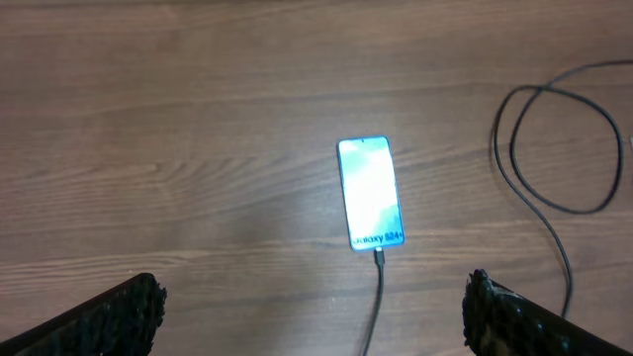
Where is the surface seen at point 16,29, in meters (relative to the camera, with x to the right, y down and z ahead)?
(-0.450, -0.223, 0.477)

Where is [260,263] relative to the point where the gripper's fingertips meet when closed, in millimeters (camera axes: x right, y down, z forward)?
(-77, 82, 343)

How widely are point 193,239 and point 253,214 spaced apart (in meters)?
0.088

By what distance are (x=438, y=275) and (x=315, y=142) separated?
0.844 ft

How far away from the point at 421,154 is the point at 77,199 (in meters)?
0.492

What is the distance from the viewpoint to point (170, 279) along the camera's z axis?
1.405 feet

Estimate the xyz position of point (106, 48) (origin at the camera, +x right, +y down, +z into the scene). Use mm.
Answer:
(-318, -195, 479)

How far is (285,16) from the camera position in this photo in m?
0.505

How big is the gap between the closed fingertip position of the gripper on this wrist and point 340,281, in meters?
0.364

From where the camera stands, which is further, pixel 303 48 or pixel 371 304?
pixel 303 48

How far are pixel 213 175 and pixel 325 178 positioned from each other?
16.0 cm

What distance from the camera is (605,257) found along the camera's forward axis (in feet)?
1.539

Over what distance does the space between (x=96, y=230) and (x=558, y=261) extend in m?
0.654

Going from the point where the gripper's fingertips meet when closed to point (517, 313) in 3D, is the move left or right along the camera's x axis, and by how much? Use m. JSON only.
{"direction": "right", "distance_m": 0.046}

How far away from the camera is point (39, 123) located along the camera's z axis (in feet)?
1.490

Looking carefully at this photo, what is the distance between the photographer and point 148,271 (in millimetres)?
428

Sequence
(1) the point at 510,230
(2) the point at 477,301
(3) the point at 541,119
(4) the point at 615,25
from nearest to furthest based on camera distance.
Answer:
(2) the point at 477,301 < (1) the point at 510,230 < (3) the point at 541,119 < (4) the point at 615,25

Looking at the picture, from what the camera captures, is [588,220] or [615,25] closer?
[588,220]

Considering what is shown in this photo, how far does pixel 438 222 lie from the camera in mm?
463

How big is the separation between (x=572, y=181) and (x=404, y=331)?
343mm

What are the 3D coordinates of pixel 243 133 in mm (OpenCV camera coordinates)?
(-107, -65, 468)

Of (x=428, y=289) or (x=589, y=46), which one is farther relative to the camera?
(x=589, y=46)

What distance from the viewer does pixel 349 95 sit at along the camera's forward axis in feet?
1.602

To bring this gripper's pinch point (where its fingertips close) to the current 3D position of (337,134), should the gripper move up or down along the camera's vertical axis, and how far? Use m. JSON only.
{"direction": "up", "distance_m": 0.098}

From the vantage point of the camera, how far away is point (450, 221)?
0.464 meters

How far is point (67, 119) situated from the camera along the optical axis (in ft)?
1.501

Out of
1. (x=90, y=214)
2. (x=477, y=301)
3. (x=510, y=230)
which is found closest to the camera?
(x=477, y=301)
